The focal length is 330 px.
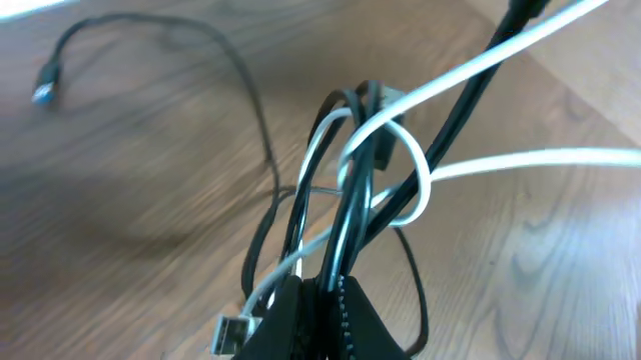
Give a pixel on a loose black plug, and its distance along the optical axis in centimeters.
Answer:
(45, 85), 27.0 centimeters

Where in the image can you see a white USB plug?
(231, 330)

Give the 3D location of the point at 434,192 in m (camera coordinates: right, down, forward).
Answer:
(0.129, 0.014, 0.375)

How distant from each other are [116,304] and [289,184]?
16.5cm

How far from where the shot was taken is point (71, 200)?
24.1cm

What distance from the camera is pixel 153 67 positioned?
1.049ft

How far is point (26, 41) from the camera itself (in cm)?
28.5

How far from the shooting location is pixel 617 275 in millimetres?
427

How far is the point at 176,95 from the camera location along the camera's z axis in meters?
0.314

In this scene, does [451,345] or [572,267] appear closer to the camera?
[451,345]

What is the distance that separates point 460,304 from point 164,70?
14.75 inches

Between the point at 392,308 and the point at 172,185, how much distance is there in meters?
0.220

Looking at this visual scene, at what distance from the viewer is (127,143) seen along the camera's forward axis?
0.276 m

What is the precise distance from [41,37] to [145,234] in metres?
0.213

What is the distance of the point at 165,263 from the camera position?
0.800 feet

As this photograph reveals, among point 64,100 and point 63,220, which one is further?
point 64,100

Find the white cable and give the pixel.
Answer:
(424, 180)

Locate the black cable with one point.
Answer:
[353, 200]

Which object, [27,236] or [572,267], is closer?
[27,236]

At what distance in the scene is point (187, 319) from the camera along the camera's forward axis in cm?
23.2

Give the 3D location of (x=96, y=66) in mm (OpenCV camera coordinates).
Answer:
(-209, -106, 298)
